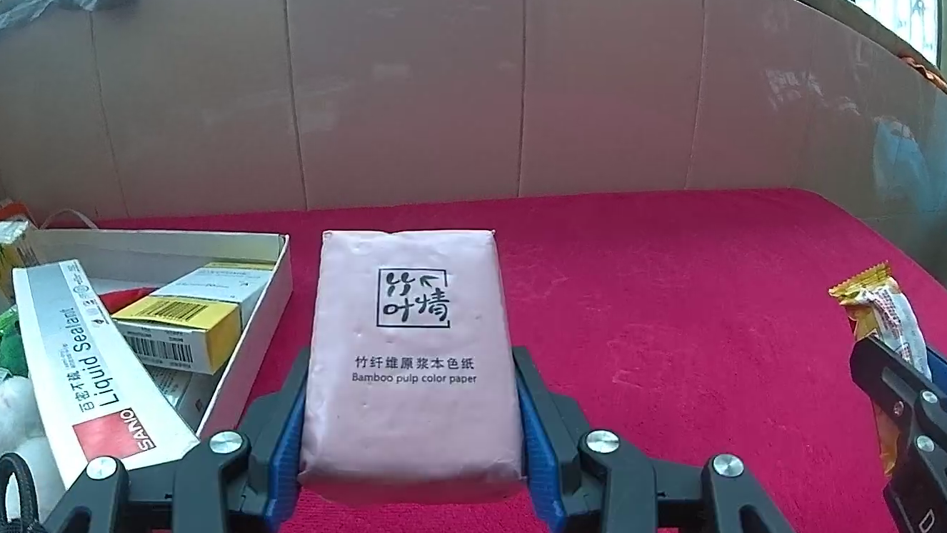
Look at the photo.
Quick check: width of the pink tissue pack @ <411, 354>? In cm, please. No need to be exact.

4cm

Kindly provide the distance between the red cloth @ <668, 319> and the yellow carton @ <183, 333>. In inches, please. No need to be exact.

10in

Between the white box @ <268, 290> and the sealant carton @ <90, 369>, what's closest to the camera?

the sealant carton

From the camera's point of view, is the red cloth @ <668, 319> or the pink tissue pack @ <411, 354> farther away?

the red cloth

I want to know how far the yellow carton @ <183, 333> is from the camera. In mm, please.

155mm

